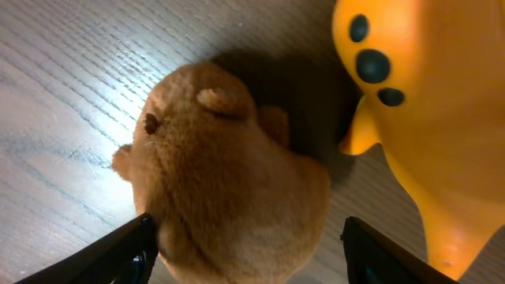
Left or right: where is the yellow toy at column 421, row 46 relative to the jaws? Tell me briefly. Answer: Right, judging by the image.
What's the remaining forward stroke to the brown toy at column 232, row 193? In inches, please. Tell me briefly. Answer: Approx. 0.3 in.
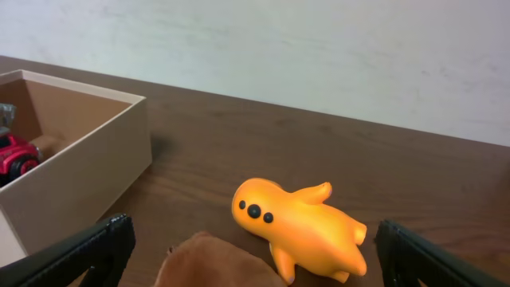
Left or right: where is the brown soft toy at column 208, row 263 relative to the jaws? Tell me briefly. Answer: Left, judging by the image.
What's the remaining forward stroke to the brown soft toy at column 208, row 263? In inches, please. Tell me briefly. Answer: Approx. 2.6 in.
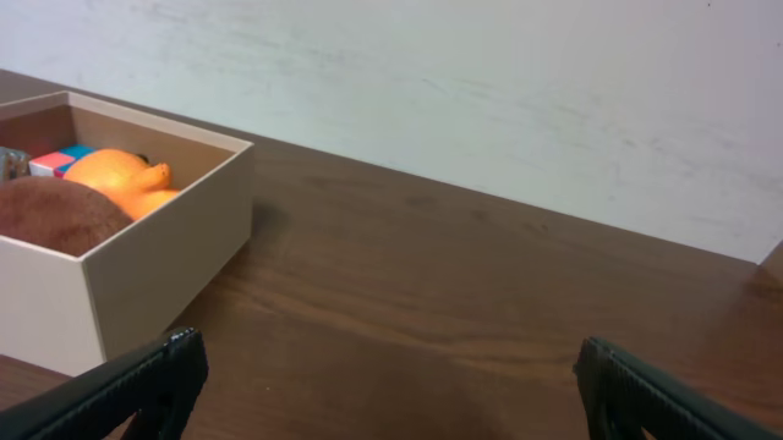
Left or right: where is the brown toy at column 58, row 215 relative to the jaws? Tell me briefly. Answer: Left, judging by the image.
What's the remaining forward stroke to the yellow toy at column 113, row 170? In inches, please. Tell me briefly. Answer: Approx. 9.0 in.
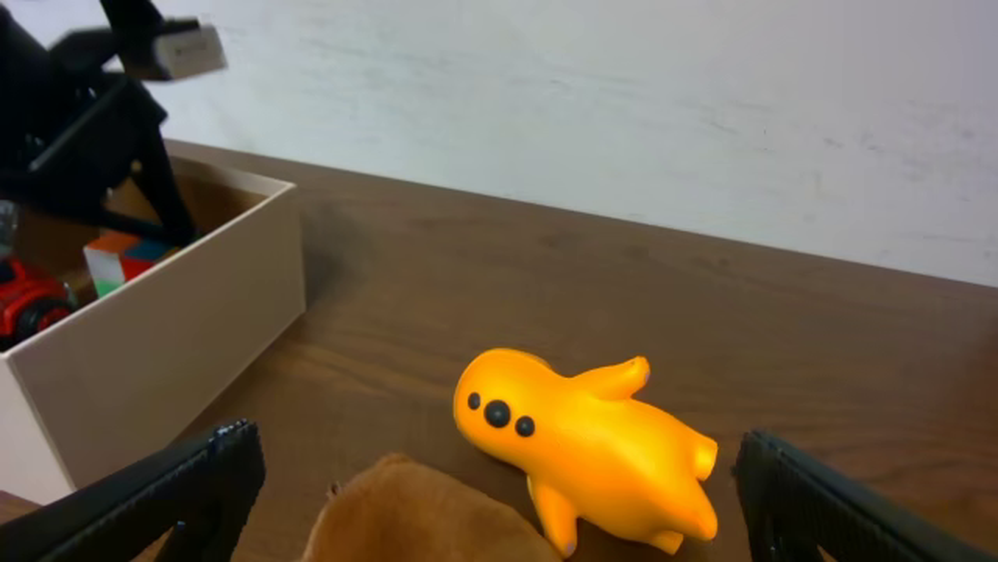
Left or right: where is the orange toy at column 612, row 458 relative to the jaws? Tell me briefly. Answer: Right, judging by the image.
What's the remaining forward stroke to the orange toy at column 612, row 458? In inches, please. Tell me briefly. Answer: Approx. 4.3 in.
